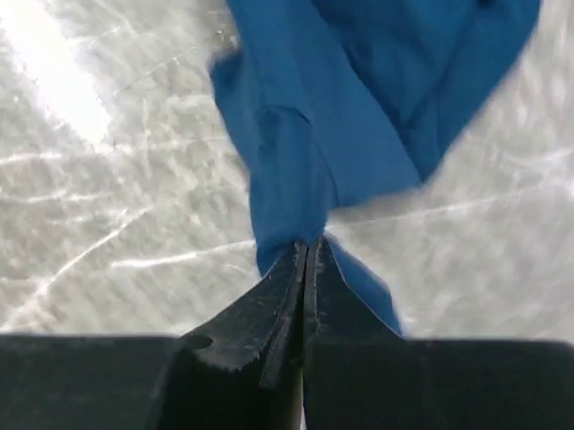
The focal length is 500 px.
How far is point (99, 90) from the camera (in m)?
0.325
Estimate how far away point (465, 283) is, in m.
0.385
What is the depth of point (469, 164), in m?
0.371
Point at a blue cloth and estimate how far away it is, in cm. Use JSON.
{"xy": [383, 1], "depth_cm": 31.0}
